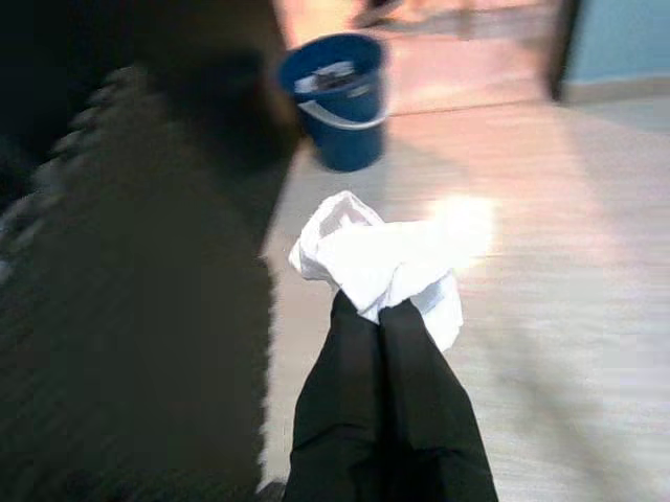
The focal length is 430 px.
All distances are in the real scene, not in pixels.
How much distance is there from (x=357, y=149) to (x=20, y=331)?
0.892m

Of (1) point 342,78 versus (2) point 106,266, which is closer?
(2) point 106,266

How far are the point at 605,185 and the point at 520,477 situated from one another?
68.8cm

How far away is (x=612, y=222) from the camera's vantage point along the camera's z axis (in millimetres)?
934

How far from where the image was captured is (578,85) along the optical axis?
1137mm

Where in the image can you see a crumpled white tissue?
(378, 261)

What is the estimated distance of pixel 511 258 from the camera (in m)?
0.932

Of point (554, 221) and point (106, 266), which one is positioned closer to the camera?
point (106, 266)

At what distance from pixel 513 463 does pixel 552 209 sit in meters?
0.570

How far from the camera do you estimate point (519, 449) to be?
71.2 cm

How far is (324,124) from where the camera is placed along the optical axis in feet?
3.450

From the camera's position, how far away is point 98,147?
519 millimetres

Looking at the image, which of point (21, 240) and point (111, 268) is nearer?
point (21, 240)

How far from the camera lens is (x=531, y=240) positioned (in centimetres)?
95.0

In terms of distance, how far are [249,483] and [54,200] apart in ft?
1.843

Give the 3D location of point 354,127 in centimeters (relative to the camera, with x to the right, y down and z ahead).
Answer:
(4.0, -31.1, 105.6)

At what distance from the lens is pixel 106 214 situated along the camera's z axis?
51.2 cm

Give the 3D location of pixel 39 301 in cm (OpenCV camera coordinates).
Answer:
(-29.0, 4.8, 41.2)
